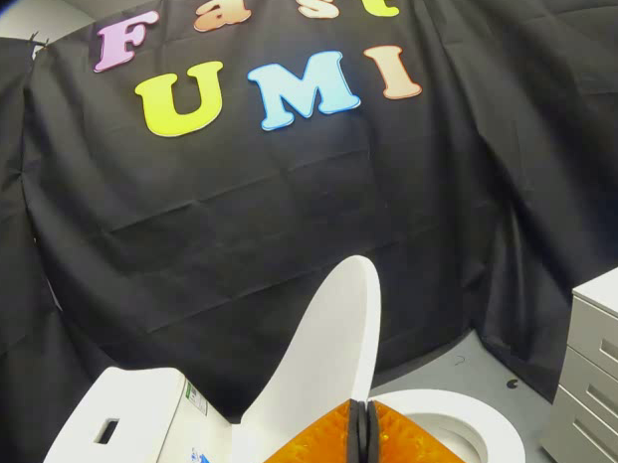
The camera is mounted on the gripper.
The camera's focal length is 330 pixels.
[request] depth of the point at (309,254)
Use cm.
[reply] 113.1 cm, roughly.
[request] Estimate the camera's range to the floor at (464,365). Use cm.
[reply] Close to 99.0 cm.
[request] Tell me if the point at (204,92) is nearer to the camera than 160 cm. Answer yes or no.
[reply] yes
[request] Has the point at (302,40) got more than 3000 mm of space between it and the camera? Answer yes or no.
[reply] no
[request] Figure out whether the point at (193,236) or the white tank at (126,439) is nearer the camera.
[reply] The white tank at (126,439), it seems.
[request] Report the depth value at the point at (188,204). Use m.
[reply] The point at (188,204) sits about 1.059 m away.
